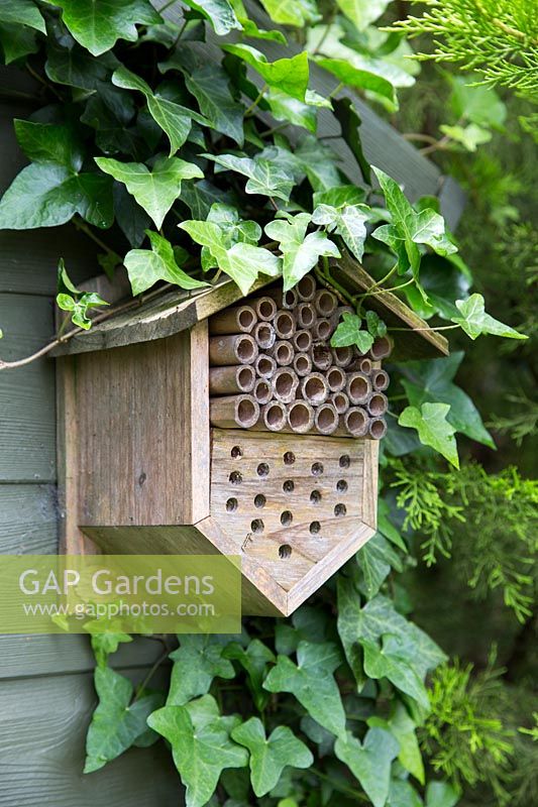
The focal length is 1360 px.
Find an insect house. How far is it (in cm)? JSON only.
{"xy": [232, 430], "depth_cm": 89.2}
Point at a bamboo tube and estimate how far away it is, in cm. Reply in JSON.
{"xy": [232, 350], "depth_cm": 86.6}
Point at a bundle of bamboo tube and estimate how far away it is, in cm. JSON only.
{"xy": [294, 367], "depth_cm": 90.3}
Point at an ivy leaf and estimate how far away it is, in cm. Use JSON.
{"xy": [410, 228], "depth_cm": 89.9}
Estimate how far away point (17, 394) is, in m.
0.976
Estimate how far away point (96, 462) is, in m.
0.970
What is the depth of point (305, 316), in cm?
91.3
